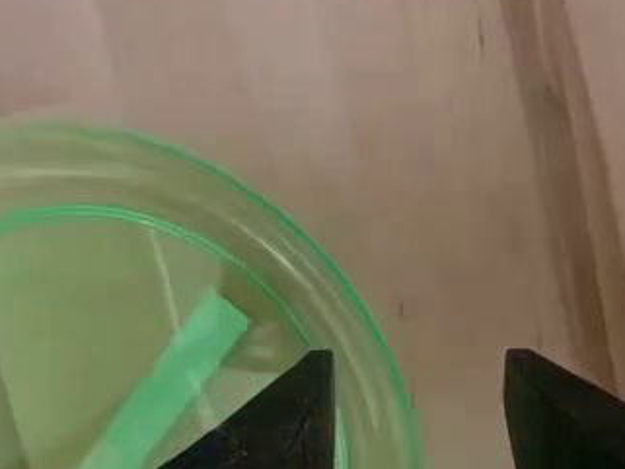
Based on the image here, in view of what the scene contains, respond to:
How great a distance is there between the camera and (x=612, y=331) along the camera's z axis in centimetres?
12.1

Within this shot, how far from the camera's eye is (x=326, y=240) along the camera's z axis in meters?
0.131

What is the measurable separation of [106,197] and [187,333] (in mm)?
34

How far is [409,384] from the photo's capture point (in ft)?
0.425

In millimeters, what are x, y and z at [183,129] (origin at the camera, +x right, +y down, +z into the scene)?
(-26, -21, 134)

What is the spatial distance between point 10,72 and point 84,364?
2.53 inches

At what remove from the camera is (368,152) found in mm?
128

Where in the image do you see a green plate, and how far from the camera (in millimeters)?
[80, 378], 143 millimeters

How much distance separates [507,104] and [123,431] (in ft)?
0.350

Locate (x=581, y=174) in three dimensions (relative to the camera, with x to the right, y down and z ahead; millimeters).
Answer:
(53, -12, 120)

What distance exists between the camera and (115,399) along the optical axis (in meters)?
0.141

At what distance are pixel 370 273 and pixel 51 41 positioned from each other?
0.082m

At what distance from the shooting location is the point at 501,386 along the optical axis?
126 millimetres

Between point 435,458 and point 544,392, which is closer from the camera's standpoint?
point 544,392

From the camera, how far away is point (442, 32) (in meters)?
0.123

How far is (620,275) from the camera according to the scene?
12.0cm

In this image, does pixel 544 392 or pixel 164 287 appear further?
pixel 164 287

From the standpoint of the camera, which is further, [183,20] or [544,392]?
[183,20]
